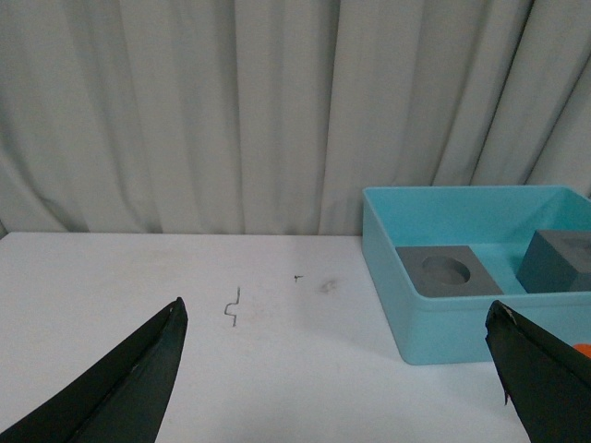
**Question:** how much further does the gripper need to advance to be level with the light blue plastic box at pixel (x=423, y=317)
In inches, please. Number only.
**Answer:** 7.1

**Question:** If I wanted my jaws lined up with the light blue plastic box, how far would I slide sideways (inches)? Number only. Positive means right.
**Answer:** 4.4

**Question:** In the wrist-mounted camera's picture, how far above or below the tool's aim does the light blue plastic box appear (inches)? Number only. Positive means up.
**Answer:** -7.1

